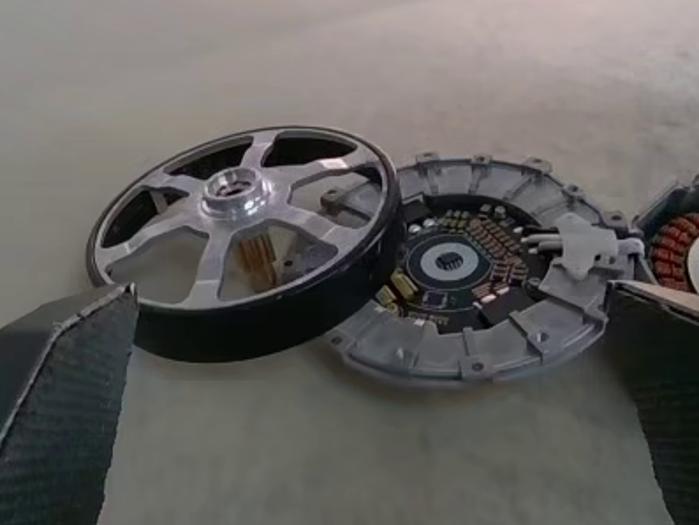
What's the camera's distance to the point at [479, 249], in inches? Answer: about 7.8 inches
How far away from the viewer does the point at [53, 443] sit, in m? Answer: about 0.070 metres
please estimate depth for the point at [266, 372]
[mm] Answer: about 182 millimetres
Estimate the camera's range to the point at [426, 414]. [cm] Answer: about 17.9 centimetres
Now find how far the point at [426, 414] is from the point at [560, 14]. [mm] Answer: about 279 millimetres
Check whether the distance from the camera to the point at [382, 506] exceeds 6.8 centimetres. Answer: yes
